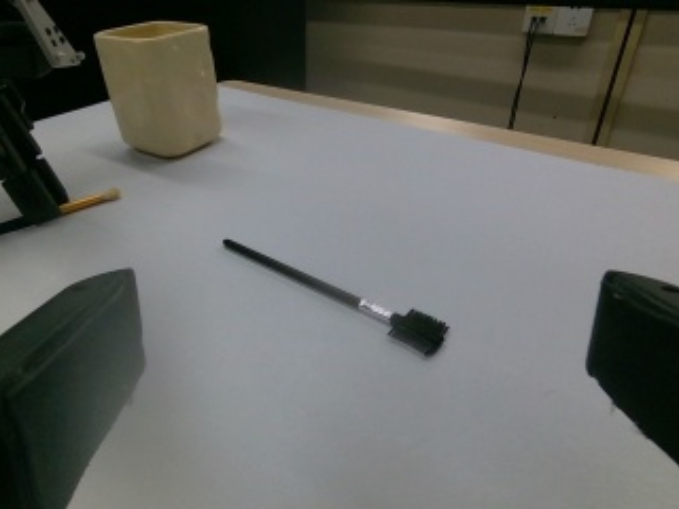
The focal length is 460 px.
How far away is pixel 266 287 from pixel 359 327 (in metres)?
0.065

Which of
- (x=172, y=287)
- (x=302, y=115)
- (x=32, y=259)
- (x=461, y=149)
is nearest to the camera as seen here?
(x=172, y=287)

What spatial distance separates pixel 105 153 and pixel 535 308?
42.5 cm

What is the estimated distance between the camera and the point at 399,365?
0.224m

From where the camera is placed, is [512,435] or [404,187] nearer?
[512,435]

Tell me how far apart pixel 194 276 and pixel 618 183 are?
33.5cm

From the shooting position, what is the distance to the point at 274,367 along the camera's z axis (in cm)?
22.4

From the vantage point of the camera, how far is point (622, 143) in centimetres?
136.5

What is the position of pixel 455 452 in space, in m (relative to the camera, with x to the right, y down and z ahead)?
(0.046, 0.079, 0.186)

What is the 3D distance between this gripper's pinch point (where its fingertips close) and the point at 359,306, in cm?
14.8

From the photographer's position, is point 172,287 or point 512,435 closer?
point 512,435

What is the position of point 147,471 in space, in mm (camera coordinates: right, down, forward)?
(-77, 87, 181)

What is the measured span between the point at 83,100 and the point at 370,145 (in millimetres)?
695

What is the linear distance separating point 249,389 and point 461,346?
0.106m

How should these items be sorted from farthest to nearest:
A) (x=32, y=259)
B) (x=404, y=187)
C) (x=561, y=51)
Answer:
1. (x=561, y=51)
2. (x=404, y=187)
3. (x=32, y=259)

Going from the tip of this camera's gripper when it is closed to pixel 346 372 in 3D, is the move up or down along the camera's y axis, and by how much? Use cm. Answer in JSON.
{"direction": "down", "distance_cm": 5.0}

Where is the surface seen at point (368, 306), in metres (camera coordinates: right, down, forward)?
(0.016, 0.029, 0.258)

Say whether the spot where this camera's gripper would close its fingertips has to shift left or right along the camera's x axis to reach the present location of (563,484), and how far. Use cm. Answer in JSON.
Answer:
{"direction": "right", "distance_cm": 7.9}

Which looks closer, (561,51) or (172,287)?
(172,287)

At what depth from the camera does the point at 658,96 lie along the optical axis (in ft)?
4.144

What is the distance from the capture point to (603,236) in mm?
312

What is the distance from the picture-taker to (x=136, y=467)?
0.598ft

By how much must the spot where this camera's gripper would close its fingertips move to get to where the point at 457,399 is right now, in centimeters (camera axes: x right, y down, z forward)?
(4.8, 5.8, 9.4)

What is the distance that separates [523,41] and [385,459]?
145.5cm

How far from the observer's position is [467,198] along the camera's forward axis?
363mm

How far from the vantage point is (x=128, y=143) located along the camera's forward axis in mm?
453

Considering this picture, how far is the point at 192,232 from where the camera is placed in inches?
13.03
